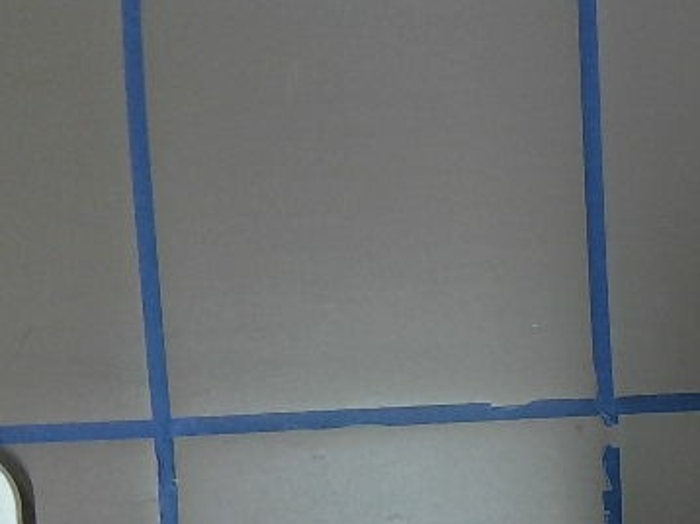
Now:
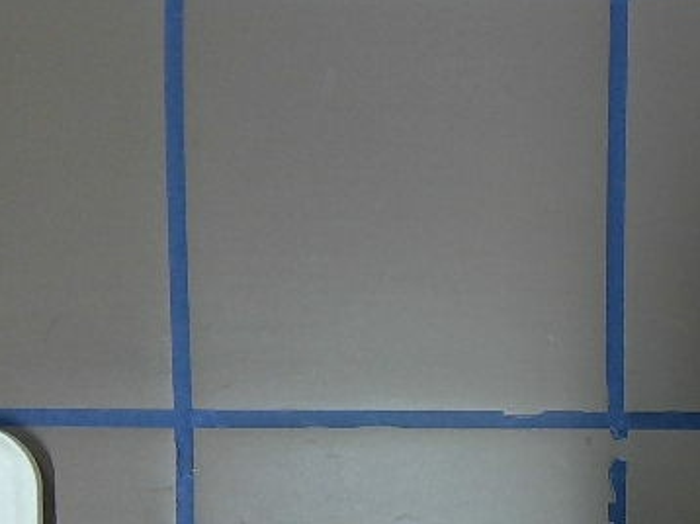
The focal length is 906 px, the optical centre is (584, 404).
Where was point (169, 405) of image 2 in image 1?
[147, 415]
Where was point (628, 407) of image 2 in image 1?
[618, 392]
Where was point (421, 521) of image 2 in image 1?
[412, 520]
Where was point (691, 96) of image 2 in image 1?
[665, 70]
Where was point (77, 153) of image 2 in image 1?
[39, 162]
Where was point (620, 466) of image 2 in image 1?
[613, 453]
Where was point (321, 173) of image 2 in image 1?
[290, 168]
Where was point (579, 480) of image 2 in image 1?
[572, 469]
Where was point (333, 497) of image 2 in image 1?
[320, 501]
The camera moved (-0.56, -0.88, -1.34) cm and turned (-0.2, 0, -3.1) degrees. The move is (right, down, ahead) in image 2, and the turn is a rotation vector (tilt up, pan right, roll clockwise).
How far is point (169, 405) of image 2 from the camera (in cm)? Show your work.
In image 1: (147, 415)
Lens distortion: small
Without the rotation = (147, 415) rotated by (0.2, 0, 3.1) degrees = (147, 388)
Parallax in x = 147 - 169 = -22 px
Pixels from centre = 147 - 584 = -437 px
Depth = (focal length * move right - pixels from centre * move ahead) / parallax = (906 * (-0.56) - (-437) * (-1.34)) / (-22) = (-507.36 - 585.58) / (-22) = -1092.94 / (-22) = 49.7 cm
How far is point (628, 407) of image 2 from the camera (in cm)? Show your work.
In image 1: (618, 392)
Lens distortion: small
Without the rotation = (618, 392) rotated by (0.2, 0, 3.1) degrees = (619, 391)
Parallax in y = 391 - 407 = -16 px
Pixels from centre = 391 - 404 = -13 px
Depth = (focal length * move down - pixels from centre * move ahead) / parallax = (906 * (-0.88) - (-13) * (-1.34)) / (-16) = (-797.28 - 17.42) / (-16) = -814.7 / (-16) = 50.9 cm
